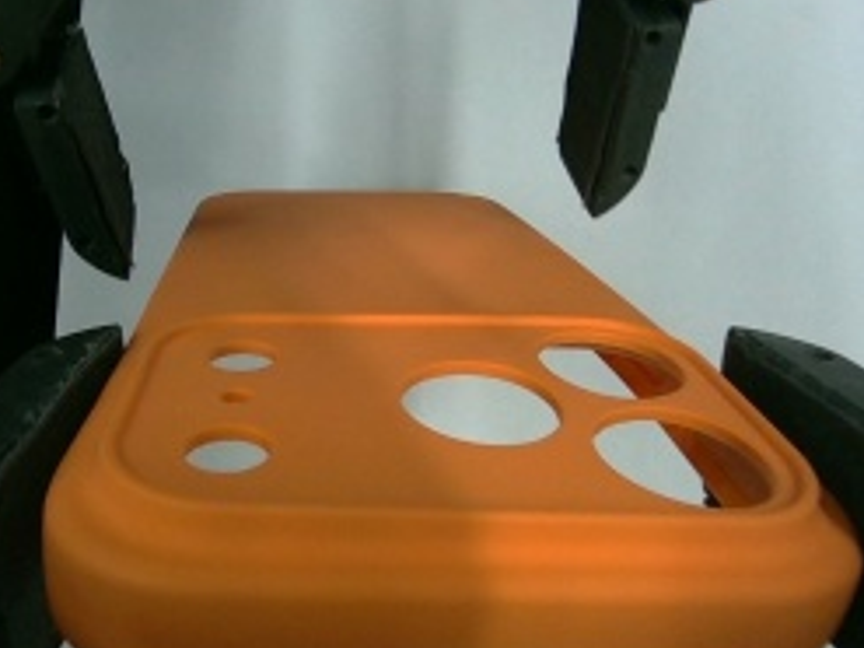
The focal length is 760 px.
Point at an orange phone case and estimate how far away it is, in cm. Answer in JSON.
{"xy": [299, 544], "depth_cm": 5.7}
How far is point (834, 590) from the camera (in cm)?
6.2
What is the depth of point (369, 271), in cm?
11.1
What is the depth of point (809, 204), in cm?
23.9
